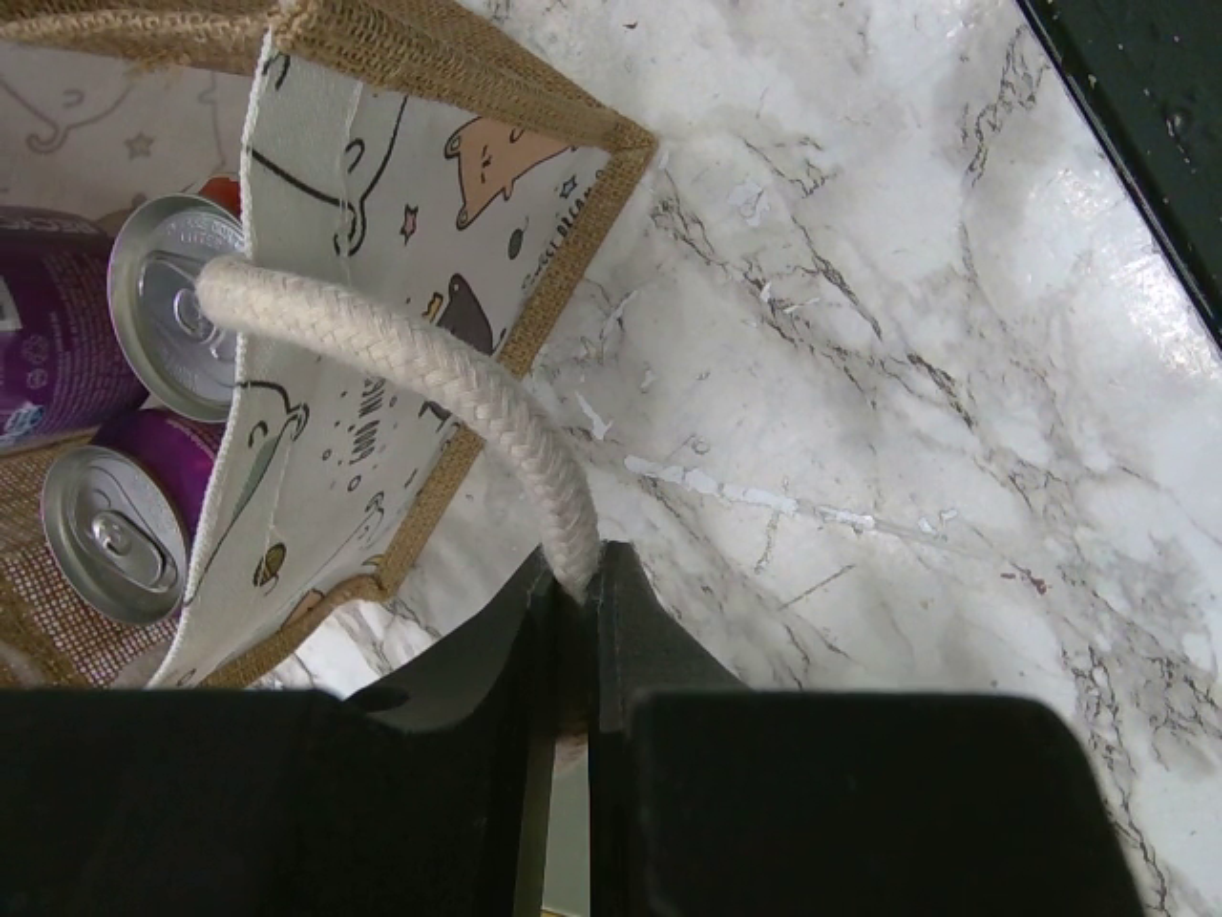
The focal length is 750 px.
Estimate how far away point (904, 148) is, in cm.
22.3
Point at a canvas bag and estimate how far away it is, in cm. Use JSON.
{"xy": [430, 172], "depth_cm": 16.2}
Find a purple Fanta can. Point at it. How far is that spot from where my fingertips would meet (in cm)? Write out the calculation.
Where the fingertips would meet: pixel (581, 562), depth ~ 14.9 cm
Purple Fanta can: pixel (65, 373), depth ~ 19.2 cm
Forward = object depth - fingertip depth = 19.2 - 14.9 = 4.3 cm
Right of the fingertips ~ -13.6 cm
Down from the fingertips ~ -4.3 cm
Distance = sqrt(forward**2 + right**2 + down**2) = sqrt(4.3**2 + (-13.6)**2 + (-4.3)**2) = 14.9 cm
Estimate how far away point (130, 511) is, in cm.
20.4
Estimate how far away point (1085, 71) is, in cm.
20.4
